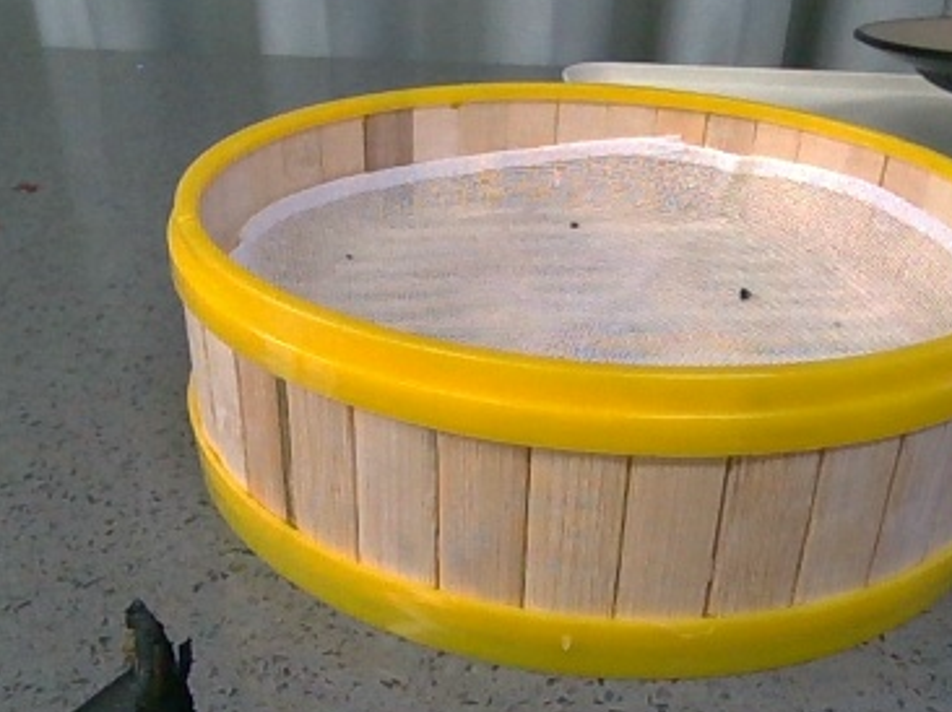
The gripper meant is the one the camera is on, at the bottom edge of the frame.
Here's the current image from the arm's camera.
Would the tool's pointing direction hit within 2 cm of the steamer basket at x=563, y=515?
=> no
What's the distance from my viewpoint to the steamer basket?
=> Its depth is about 19.0 cm.
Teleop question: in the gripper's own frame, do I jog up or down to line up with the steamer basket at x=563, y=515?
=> Go down.
